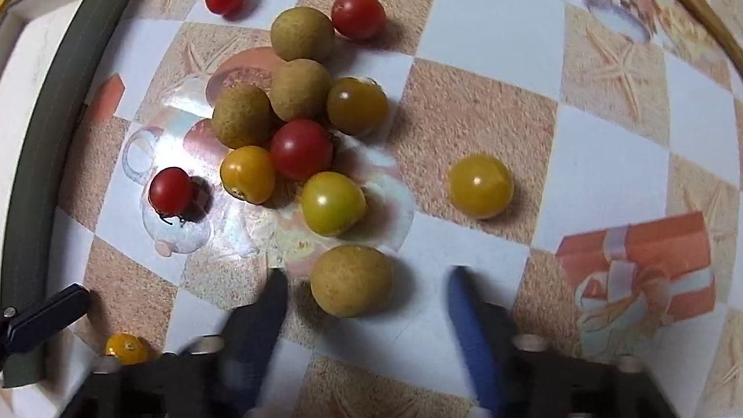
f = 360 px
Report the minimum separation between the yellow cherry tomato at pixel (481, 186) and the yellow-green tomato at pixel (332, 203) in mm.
29
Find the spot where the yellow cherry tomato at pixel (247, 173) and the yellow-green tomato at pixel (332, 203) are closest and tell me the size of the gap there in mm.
12
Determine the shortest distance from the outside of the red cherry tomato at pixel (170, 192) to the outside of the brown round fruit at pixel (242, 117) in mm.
21
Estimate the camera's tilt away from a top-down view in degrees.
10
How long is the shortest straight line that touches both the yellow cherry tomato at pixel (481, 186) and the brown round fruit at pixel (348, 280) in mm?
29
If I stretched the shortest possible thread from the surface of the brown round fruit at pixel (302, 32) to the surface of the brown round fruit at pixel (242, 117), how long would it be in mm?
17
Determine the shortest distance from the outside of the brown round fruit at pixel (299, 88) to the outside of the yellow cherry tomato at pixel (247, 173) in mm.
14
